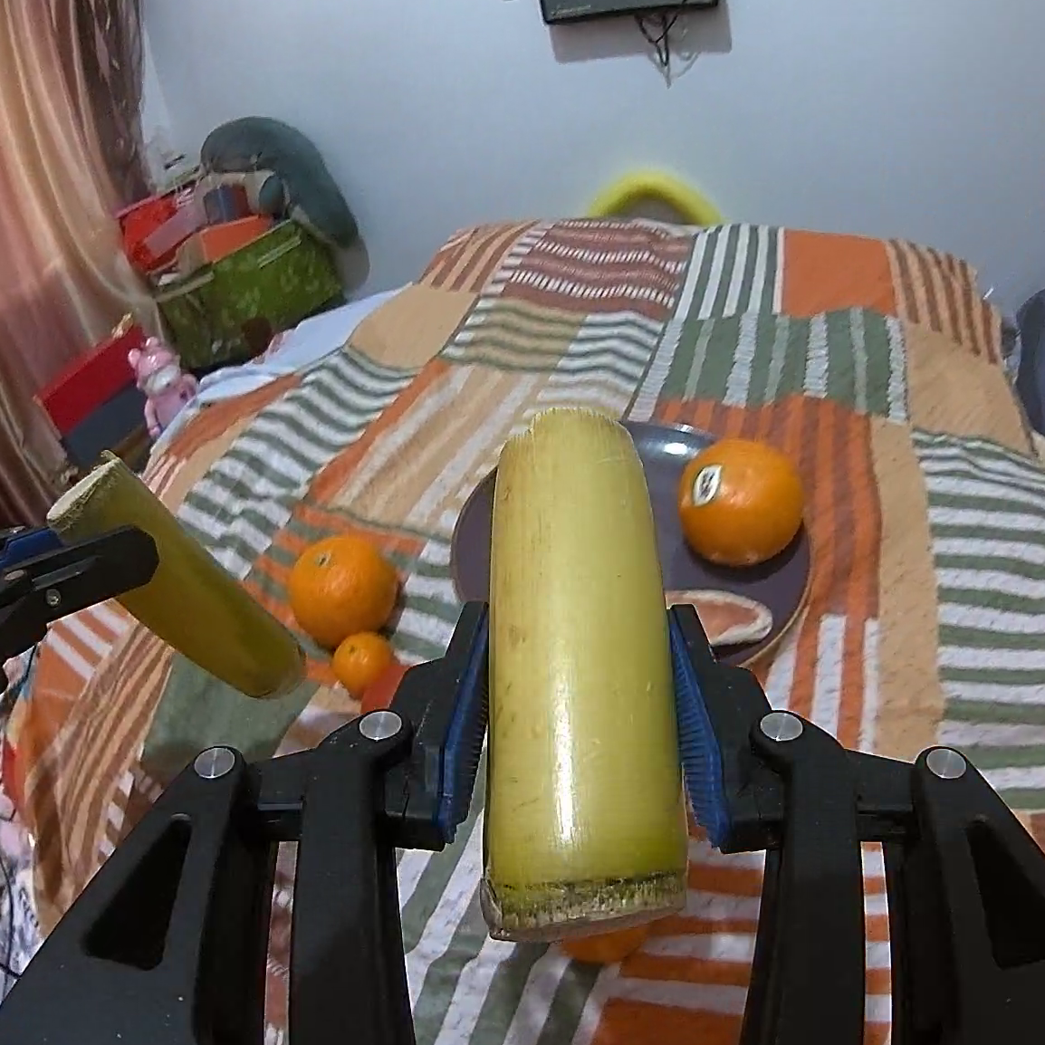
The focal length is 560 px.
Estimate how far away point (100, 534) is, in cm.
11.9
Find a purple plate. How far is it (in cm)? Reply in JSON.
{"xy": [779, 581], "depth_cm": 27.5}
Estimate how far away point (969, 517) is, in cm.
28.2
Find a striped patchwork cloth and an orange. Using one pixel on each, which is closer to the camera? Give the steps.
Striped patchwork cloth: pixel (964, 610), depth ≈ 24.0 cm
Orange: pixel (738, 487), depth ≈ 26.9 cm
Depths: 24.0 < 26.9
Closer: striped patchwork cloth
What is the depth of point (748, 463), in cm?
27.4
